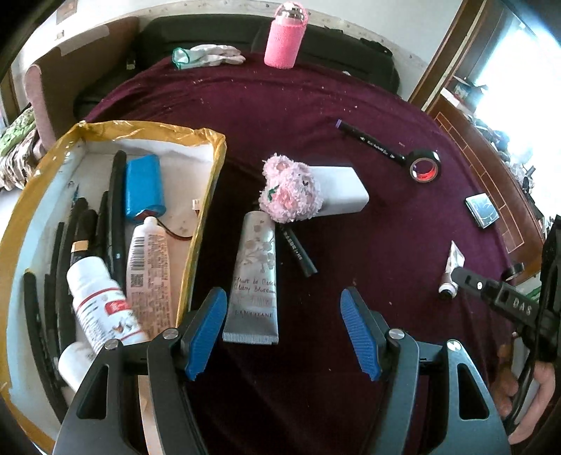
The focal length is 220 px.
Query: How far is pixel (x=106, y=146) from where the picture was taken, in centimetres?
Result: 15.8 cm
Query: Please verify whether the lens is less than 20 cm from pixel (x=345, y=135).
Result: No
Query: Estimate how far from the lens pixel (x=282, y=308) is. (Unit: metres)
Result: 0.150 m
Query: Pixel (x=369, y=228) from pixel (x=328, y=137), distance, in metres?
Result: 0.148 m
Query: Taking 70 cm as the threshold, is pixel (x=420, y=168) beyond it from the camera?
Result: No
